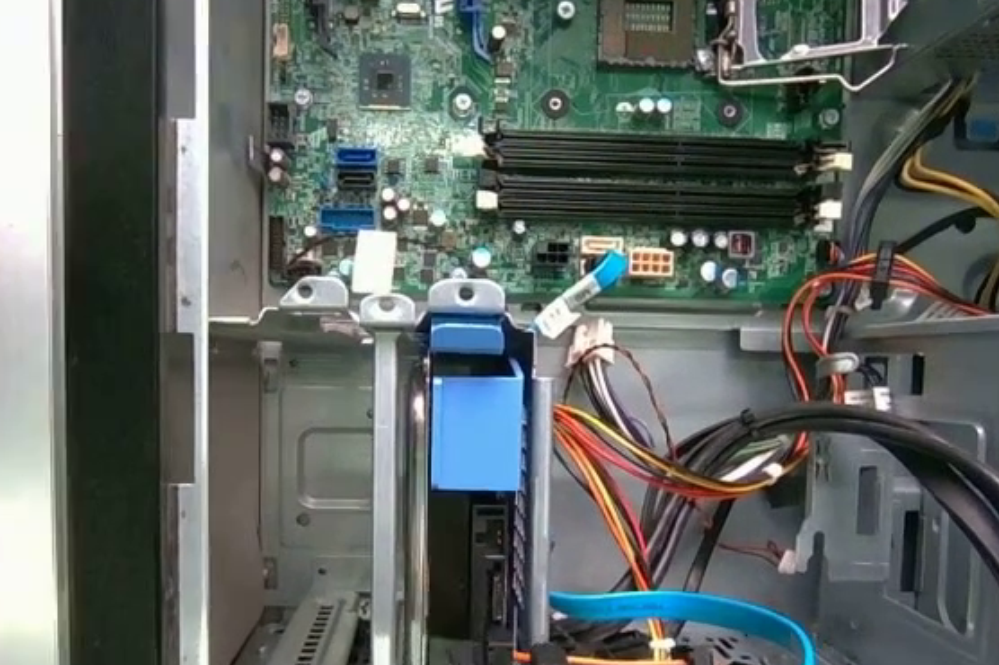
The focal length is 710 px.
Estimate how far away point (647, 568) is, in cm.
25.4
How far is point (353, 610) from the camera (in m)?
0.294
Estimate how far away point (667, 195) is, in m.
0.295
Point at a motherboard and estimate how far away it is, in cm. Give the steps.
Position in the image: (529, 119)
Opposite edges: (266, 126), (840, 131)
Size in pixels = √((840 − 266)² + (131 − 126)²) = 574 px
Real size ≈ 24.2 cm
Depth = focal length × real size / size in pixels = 710 × 24.2 / 574 = 29.9 cm
